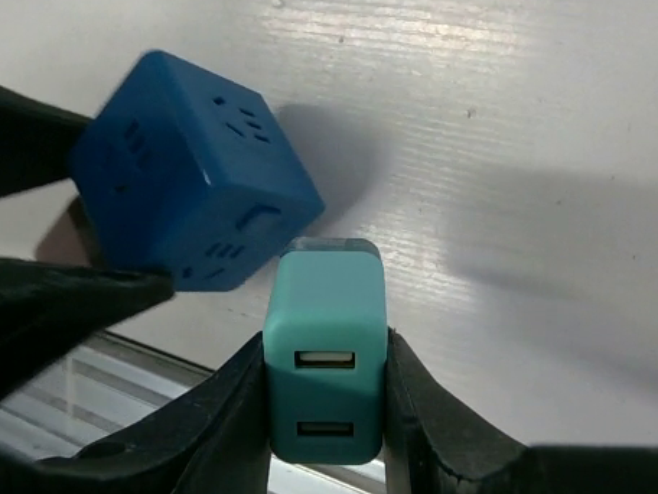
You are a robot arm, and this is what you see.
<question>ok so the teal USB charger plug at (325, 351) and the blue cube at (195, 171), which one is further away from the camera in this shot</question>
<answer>blue cube</answer>
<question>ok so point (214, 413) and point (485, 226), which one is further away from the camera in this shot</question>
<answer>point (485, 226)</answer>
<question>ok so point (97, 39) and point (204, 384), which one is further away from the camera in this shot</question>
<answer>point (97, 39)</answer>
